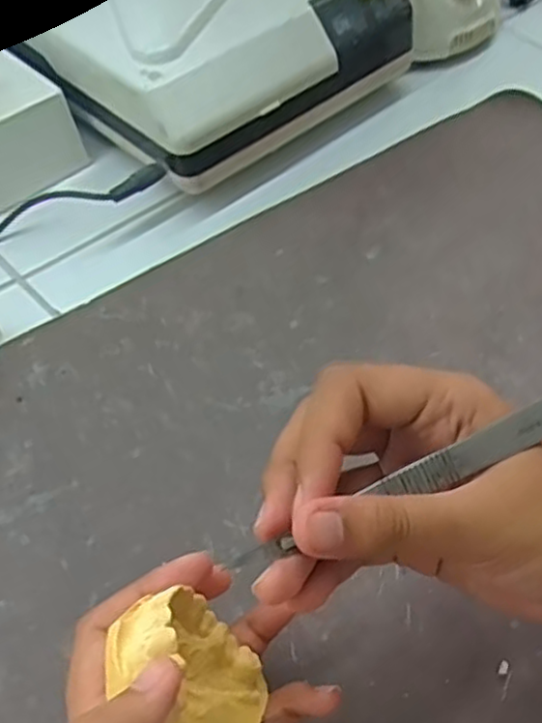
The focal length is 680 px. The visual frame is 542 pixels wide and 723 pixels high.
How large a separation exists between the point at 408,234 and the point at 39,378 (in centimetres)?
21.6

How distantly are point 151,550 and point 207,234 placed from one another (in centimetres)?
20.5

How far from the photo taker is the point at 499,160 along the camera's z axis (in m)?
0.447

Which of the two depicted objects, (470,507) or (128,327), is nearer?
(470,507)

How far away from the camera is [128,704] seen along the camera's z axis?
0.164 m

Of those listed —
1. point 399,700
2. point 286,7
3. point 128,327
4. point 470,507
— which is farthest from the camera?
point 286,7

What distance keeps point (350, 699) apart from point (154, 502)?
0.128 meters

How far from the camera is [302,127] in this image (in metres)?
0.477

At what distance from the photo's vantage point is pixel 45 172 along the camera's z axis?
46.8 cm

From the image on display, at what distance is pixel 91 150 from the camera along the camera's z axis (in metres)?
0.481

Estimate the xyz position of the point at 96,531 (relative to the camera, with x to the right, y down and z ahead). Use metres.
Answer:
(-0.075, 0.077, 0.310)

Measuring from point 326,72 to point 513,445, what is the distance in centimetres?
32.4

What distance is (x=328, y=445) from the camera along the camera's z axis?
0.621ft

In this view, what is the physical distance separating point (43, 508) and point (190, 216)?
0.667 ft

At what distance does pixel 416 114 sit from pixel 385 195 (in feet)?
0.293

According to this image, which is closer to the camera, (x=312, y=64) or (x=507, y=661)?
(x=507, y=661)

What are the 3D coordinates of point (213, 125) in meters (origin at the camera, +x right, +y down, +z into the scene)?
(-0.025, -0.121, 0.419)

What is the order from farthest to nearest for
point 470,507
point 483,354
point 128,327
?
1. point 128,327
2. point 483,354
3. point 470,507

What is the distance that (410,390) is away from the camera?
7.87 inches

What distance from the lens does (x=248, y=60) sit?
426mm

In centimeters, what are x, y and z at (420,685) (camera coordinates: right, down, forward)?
(5.9, 12.9, 24.4)

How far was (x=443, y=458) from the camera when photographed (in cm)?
19.3
